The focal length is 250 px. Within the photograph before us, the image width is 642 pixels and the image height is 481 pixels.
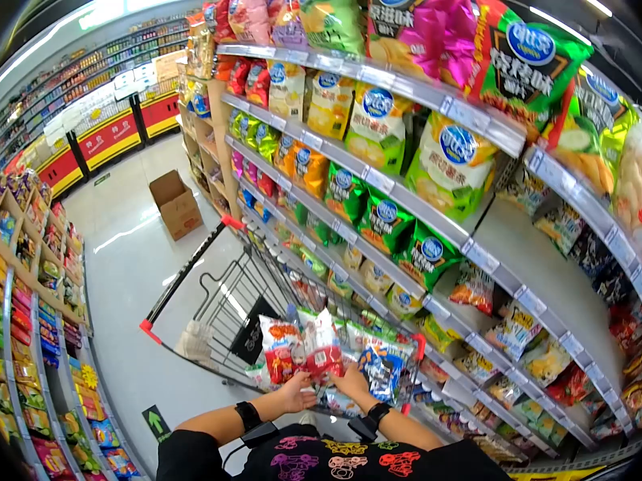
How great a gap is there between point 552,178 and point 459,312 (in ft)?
1.539

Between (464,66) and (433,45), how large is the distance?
11.0cm

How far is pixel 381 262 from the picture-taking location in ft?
2.480

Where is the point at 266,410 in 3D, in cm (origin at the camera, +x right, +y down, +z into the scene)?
(-10.7, 32.8, 38.9)

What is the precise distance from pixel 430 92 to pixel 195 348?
0.829m

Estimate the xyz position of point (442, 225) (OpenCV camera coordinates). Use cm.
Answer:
(27.4, -3.4, 51.0)

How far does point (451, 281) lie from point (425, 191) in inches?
13.06

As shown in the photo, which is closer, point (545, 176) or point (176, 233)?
point (545, 176)

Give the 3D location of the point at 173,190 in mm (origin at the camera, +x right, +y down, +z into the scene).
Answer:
(-1325, -448, 1908)

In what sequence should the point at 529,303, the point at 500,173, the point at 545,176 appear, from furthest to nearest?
the point at 500,173 → the point at 529,303 → the point at 545,176

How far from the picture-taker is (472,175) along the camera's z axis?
409 mm

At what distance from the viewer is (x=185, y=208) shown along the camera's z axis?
1.767 m

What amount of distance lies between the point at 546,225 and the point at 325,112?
757mm

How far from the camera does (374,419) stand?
1.353 feet

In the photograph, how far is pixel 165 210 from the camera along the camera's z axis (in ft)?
5.261

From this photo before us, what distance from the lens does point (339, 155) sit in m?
0.642

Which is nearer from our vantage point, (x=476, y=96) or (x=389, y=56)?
(x=476, y=96)

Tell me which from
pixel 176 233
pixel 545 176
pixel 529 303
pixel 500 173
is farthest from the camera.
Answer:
pixel 176 233

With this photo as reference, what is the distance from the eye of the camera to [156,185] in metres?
1.765

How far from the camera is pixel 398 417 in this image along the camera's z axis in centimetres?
40.9

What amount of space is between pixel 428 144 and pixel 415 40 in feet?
0.741

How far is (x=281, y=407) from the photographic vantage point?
16.18 inches
